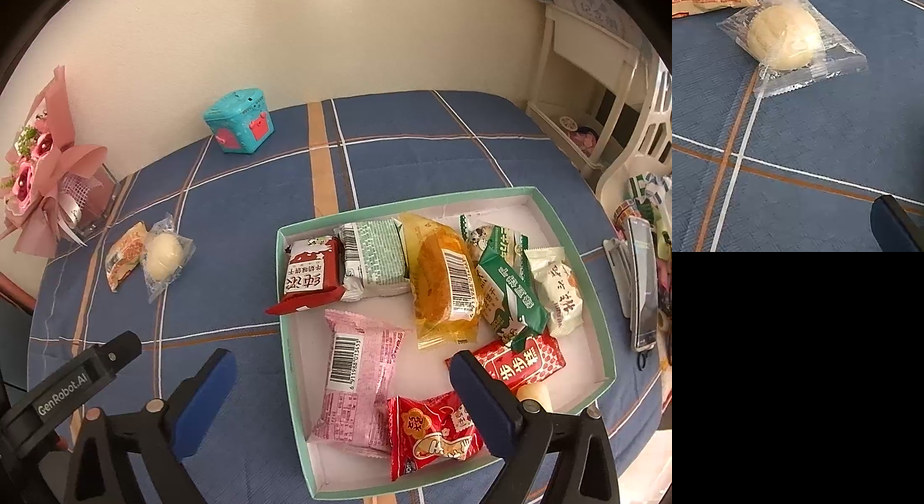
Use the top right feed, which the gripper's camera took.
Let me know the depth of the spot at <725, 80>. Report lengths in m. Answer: 0.213 m
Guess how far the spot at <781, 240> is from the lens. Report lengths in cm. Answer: 18.4 cm
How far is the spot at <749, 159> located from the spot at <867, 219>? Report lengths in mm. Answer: 99 mm
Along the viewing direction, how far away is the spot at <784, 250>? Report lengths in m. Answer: 0.182 m
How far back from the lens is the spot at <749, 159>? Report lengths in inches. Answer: 7.8 in
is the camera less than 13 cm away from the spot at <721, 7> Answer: Nope
